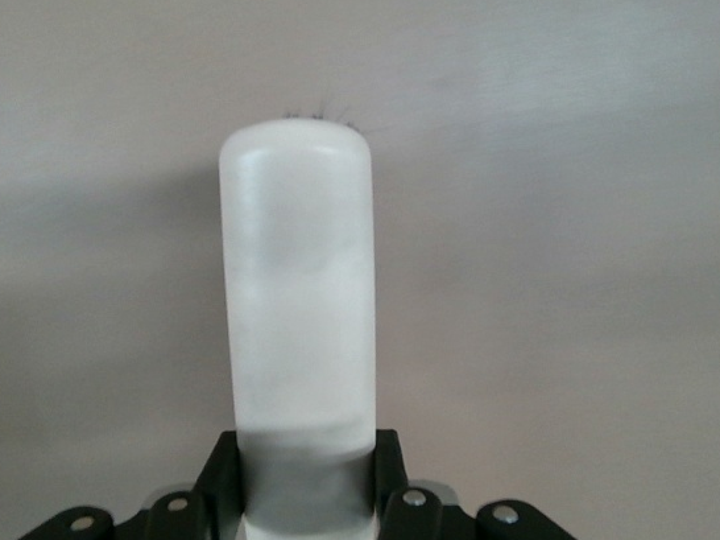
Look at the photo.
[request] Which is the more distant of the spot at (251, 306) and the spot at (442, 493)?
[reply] the spot at (442, 493)
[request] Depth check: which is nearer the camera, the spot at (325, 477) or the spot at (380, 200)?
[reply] the spot at (325, 477)
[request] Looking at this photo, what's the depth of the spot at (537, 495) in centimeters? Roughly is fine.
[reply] 21 cm
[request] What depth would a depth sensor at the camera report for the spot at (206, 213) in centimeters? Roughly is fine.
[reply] 19 cm
